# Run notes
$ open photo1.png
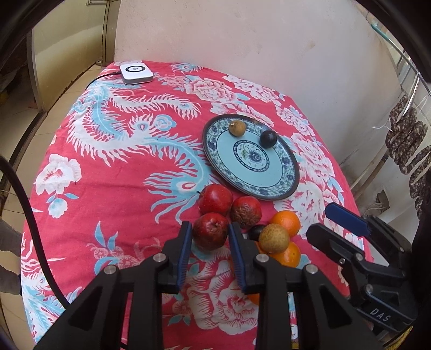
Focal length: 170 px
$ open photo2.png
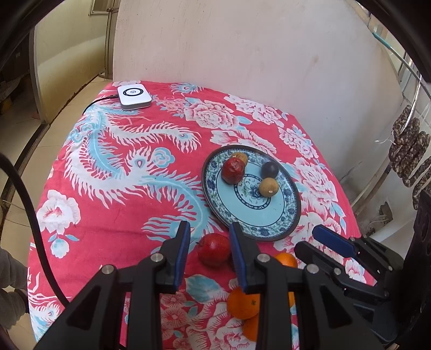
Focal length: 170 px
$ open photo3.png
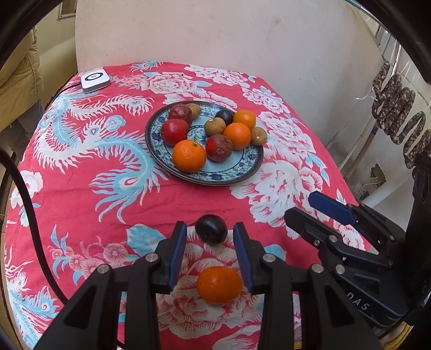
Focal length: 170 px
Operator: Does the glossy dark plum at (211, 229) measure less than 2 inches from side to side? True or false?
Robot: true
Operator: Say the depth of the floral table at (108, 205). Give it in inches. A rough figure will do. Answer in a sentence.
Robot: It's about 5 inches away.
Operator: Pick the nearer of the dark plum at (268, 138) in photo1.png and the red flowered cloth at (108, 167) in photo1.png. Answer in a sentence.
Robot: I'd say the red flowered cloth.
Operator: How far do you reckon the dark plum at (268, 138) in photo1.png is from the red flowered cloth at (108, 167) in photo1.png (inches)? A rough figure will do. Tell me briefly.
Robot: 8 inches or so.
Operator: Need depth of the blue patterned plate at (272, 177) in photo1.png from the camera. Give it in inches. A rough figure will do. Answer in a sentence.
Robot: Its depth is about 8 inches.
